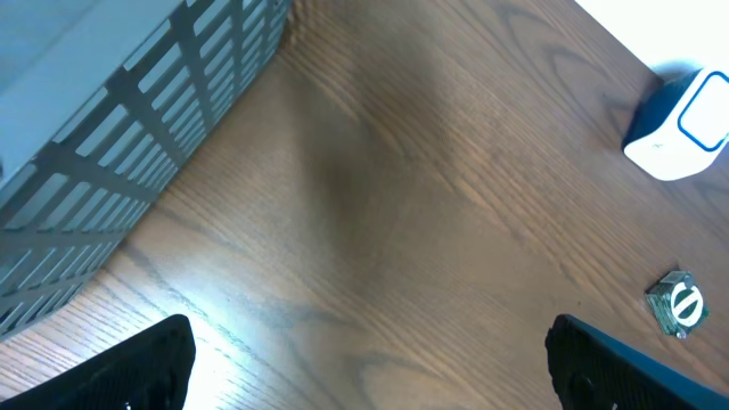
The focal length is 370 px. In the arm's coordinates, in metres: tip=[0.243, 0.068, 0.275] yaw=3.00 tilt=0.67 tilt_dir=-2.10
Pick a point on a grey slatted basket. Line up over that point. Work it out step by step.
Grey slatted basket: pixel (80, 194)
Going straight down, the gripper lands at: (282, 281)
Error right in the image ~ -0.114 m
Error up in the image ~ 0.051 m
Image right, in the arm's axes = (cos(yaw), sin(yaw)) = (cos(3.00), sin(3.00)) = (-0.990, 0.141)
Image up, in the arm's axes = (-sin(yaw), cos(yaw)) = (-0.141, -0.990)
Move = error right * image right + error up * image up = -0.114 * (-0.990, 0.141) + 0.051 * (-0.141, -0.990) = (0.106, -0.067) m
New position = tip + move = (0.243, 0.068) + (0.106, -0.067) = (0.349, 0.001) m
Distance to move = sqrt(0.106**2 + (-0.067)**2) = 0.125 m
Lined up already (within 0.02 m)? 0.125 >= 0.02, so no
